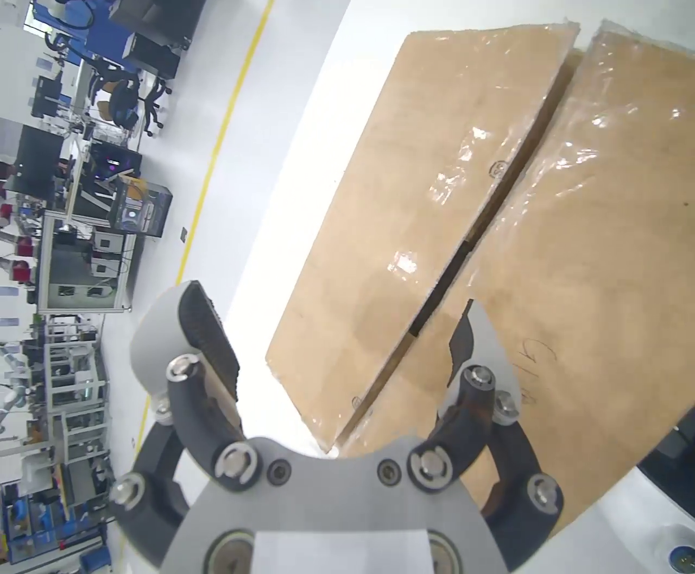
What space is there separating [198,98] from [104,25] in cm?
187.4

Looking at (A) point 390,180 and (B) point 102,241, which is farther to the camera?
(B) point 102,241

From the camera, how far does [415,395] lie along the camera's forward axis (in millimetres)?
172

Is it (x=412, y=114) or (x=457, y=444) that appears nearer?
(x=457, y=444)

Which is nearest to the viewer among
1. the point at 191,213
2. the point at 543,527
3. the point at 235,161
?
the point at 543,527

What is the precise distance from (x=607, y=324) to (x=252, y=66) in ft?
7.64

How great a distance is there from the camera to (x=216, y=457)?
6.4 centimetres

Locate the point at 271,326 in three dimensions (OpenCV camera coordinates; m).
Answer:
(-0.136, 0.077, 0.529)

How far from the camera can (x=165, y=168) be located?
2568mm

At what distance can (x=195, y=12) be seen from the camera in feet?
7.78

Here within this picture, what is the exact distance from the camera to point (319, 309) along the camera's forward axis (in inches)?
9.06

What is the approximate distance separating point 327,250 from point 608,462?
217mm

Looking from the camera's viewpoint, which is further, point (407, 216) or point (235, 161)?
point (235, 161)

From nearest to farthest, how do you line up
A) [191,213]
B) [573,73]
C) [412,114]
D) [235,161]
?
[573,73]
[412,114]
[235,161]
[191,213]

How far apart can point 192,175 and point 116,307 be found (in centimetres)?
193.0

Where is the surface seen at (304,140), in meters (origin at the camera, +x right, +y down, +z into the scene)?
(-0.063, -0.279, 0.483)

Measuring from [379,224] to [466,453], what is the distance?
159 millimetres

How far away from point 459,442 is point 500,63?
19.8cm

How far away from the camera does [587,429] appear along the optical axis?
0.387ft

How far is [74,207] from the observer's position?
221.9 centimetres

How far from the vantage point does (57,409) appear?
3312 millimetres

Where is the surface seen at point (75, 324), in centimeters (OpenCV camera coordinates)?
(-466.9, 62.7, 432.7)

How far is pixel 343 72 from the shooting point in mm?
431
